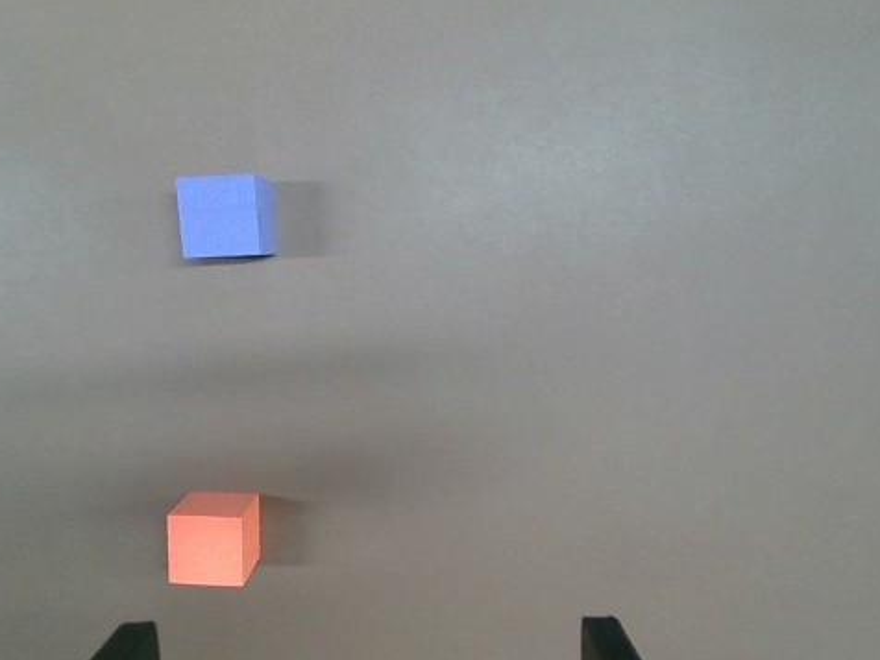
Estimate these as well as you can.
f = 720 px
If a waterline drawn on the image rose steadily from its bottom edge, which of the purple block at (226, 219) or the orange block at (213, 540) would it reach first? the orange block
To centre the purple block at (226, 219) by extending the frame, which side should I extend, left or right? left
